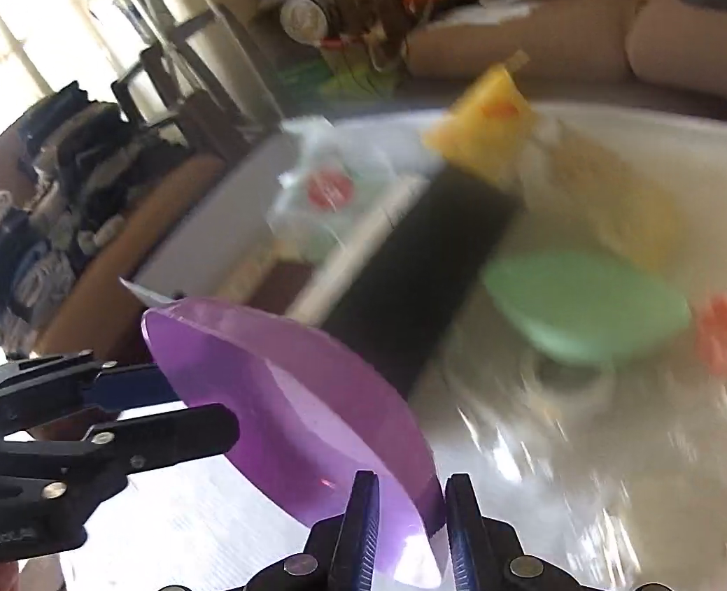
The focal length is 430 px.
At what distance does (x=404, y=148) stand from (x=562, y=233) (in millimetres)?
199

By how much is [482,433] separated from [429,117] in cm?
30.3

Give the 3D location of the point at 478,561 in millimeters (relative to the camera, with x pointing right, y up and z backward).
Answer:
(22, -52, -71)

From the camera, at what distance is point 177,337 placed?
15.4 centimetres

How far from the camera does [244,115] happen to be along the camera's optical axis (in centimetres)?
153.3

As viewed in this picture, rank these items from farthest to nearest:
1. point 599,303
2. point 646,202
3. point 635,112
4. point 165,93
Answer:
point 165,93
point 635,112
point 646,202
point 599,303

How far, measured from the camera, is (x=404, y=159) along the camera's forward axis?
0.472 meters

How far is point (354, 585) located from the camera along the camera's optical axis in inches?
2.65

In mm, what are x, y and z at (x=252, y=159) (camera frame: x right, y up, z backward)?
(-143, 177, -523)

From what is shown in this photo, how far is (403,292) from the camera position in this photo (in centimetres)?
26.7

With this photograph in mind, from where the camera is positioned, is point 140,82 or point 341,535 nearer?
point 341,535

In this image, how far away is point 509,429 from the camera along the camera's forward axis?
0.849ft

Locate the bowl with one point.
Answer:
(294, 408)

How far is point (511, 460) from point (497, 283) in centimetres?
11.4

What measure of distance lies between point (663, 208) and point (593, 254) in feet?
0.241

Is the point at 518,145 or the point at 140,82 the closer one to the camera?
the point at 518,145

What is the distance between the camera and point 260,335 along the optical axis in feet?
0.371

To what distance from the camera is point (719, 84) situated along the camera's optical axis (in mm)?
582
